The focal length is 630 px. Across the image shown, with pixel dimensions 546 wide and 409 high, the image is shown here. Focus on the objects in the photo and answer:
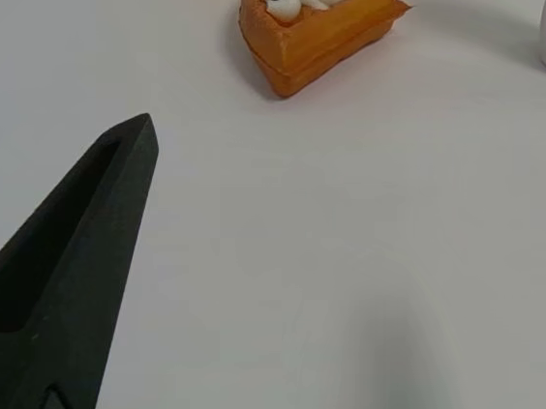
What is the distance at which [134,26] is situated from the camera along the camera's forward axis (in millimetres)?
352

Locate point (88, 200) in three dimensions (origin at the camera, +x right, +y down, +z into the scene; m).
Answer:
(-0.028, -0.001, 0.102)

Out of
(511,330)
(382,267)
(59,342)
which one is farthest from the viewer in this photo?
(382,267)

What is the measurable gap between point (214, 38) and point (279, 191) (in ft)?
0.407

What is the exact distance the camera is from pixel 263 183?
258 mm

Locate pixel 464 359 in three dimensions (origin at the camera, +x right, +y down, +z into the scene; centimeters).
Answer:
(6.1, 4.9, 19.4)

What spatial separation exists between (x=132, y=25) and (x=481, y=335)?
25.6cm

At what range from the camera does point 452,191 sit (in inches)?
9.59

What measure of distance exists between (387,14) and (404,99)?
0.049m

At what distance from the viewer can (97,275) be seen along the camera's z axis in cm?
9.5

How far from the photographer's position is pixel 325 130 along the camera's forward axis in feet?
0.908

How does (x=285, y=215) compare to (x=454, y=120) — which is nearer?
(x=285, y=215)

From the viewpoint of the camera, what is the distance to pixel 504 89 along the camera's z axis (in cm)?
28.5

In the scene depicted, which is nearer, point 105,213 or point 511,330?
point 105,213

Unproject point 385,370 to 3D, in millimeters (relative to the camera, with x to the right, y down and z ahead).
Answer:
(36, 52, 195)

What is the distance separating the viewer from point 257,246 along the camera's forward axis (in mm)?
236

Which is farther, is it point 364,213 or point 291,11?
point 291,11

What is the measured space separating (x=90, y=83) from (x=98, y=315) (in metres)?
0.245

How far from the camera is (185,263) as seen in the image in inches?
9.20

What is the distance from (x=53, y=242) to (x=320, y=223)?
0.153 metres

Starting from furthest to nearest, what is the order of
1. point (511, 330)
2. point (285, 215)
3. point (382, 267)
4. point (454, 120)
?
1. point (454, 120)
2. point (285, 215)
3. point (382, 267)
4. point (511, 330)

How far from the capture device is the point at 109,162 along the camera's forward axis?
11.0 cm

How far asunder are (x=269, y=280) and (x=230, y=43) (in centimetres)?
15.8
